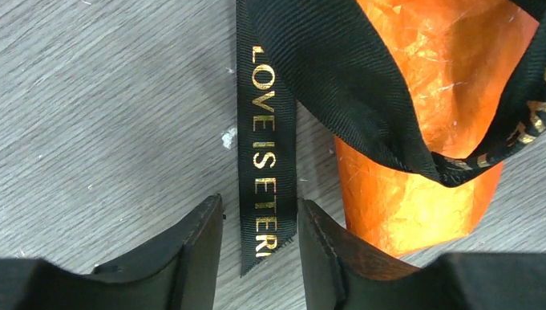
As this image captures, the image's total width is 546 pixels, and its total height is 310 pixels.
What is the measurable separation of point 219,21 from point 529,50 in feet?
0.347

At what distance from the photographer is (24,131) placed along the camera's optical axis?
140 millimetres

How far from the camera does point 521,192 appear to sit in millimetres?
162

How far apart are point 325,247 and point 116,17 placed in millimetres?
119

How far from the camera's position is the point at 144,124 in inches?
5.67

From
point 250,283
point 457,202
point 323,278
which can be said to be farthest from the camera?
point 250,283

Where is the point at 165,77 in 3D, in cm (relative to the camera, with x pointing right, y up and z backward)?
(-4.4, 3.2, -14.2)

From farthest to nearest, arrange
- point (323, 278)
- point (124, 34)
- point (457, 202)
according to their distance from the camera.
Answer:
1. point (124, 34)
2. point (457, 202)
3. point (323, 278)

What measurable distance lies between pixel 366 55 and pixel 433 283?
50 millimetres

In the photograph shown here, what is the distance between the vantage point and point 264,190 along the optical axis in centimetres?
15.0

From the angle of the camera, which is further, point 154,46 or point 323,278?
point 154,46

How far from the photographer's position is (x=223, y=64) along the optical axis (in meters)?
0.143

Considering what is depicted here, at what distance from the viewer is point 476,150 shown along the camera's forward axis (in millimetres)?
92

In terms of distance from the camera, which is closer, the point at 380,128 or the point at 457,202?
the point at 380,128

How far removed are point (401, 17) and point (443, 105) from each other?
2.8cm

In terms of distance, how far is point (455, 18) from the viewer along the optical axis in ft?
0.318

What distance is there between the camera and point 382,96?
0.081 metres

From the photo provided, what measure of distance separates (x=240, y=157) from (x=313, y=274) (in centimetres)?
6.4

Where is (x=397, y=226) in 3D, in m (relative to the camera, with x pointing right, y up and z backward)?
(0.042, -0.025, -0.118)

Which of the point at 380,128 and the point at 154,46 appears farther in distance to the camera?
the point at 154,46

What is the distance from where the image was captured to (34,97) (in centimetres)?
13.9

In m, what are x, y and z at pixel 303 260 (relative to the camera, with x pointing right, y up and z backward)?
(0.011, -0.038, -0.123)

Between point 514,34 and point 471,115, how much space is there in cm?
2.5
